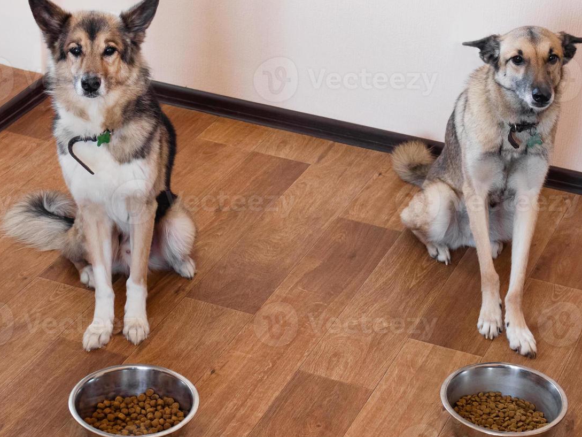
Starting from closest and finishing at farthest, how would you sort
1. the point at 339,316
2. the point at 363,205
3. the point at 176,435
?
1. the point at 176,435
2. the point at 339,316
3. the point at 363,205

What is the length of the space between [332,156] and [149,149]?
137cm

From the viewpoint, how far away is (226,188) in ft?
12.2

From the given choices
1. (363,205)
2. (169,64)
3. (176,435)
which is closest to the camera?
(176,435)

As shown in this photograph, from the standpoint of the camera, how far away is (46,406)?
2.58 meters

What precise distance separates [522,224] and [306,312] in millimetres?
822

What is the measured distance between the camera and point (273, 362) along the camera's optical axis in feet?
9.14

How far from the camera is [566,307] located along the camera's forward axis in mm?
3073

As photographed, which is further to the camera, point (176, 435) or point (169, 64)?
point (169, 64)

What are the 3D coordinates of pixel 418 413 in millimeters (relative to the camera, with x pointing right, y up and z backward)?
(390, -595, -2592)

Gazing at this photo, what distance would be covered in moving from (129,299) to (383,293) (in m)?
0.91

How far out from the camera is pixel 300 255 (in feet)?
10.8

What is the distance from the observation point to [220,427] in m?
2.53

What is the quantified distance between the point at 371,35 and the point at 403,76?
0.24 metres

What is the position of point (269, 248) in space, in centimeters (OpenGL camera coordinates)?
(-8, -12, -333)

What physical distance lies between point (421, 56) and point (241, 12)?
34.5 inches

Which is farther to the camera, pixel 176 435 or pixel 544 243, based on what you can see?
pixel 544 243

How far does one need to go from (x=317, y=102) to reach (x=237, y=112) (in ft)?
1.41

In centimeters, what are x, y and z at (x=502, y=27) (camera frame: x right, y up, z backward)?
(89, 80, -357)

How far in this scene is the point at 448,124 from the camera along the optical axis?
3.34 m

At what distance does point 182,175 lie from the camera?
380 centimetres

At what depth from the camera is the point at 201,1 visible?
404 centimetres
